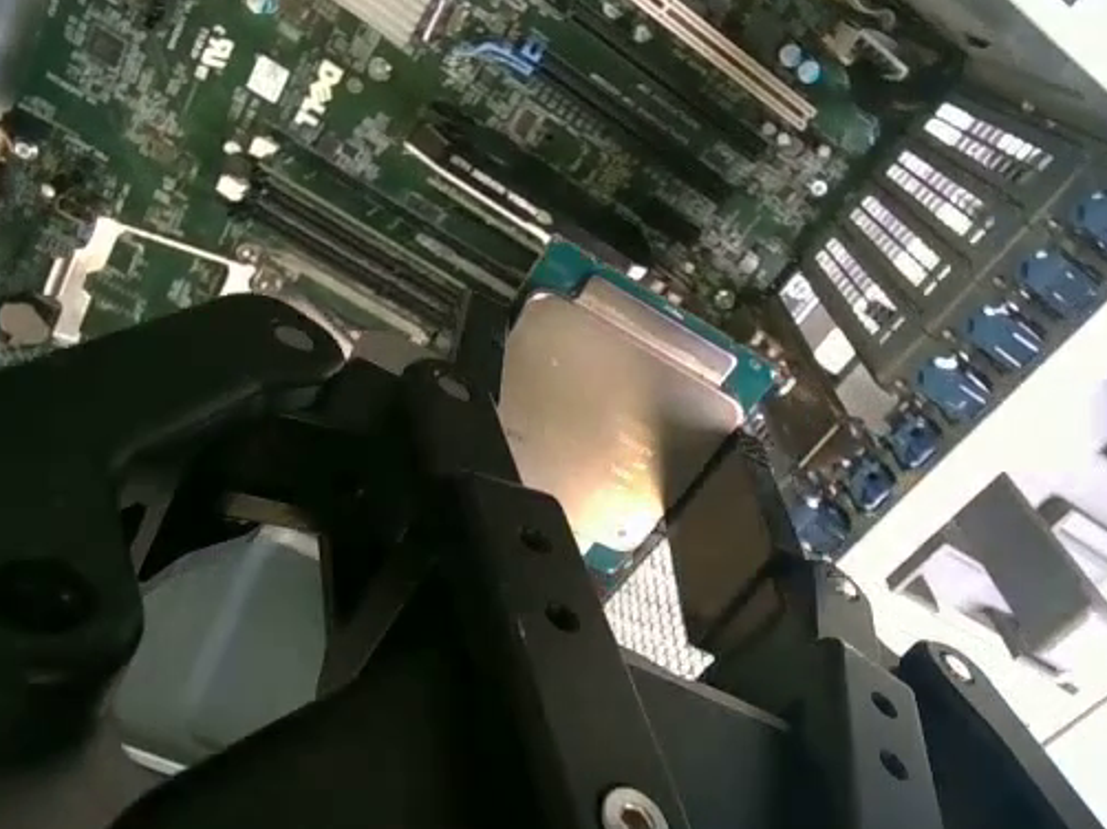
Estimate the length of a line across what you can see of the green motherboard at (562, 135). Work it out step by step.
Physical size: about 33.7 cm
Opposite edges: (5, 135), (883, 135)
Size in pixels = 883 - 5 = 878 px
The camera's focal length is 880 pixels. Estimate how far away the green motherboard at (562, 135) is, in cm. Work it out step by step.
Depth = focal length * physical size / size in pixels = 880 * 33.7 / 878 = 33.8 cm
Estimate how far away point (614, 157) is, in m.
0.341
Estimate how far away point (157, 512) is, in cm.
8.7
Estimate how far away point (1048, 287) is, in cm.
24.2
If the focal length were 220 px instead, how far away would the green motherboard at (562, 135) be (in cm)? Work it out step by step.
Depth = focal length * physical size / size in pixels = 220 * 33.7 / 878 = 8.4 cm
